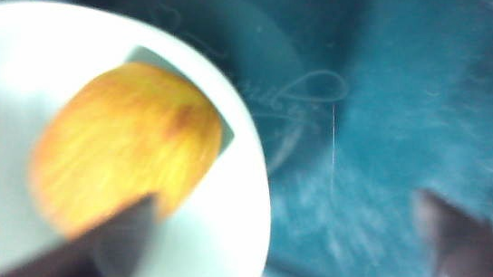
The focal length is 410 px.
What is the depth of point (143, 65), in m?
0.121
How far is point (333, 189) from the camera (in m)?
0.175
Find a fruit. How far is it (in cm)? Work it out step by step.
Location: (138, 134)
Opposite edges: (70, 101), (177, 208)
Size in the image = √((177 − 70)² + (208 − 101)²) = 151 px
True size ≈ 4.6 cm
Distance = focal length × true size ÷ size in the image = 410 × 4.6 ÷ 151 = 12.5 cm
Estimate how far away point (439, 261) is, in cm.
10.5
